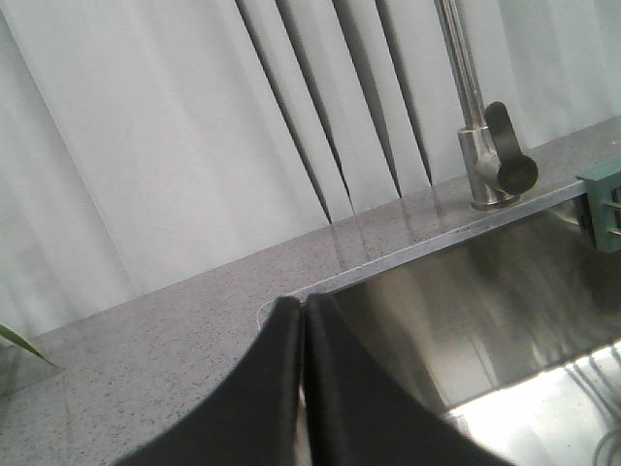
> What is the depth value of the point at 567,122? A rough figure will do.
about 28 in
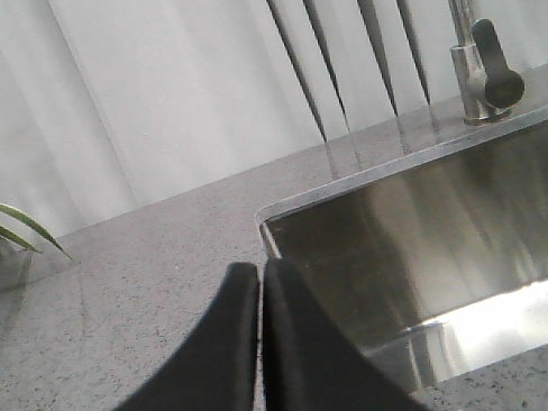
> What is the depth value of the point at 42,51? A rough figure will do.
about 27 in
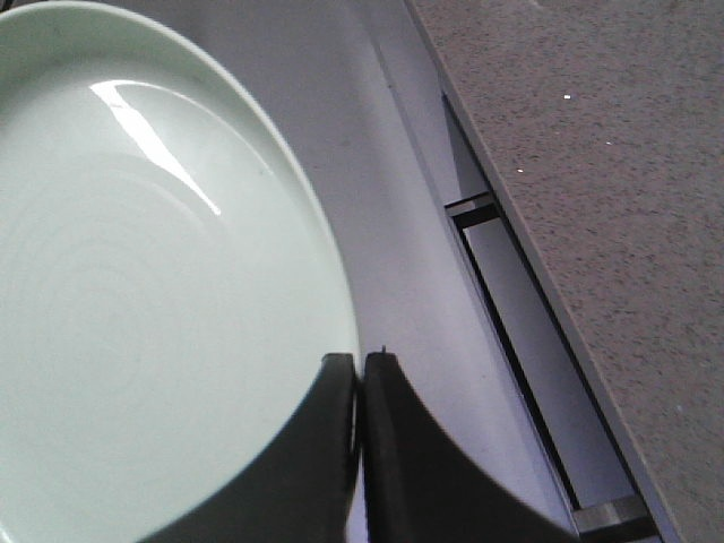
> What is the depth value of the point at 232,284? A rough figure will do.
about 7 in
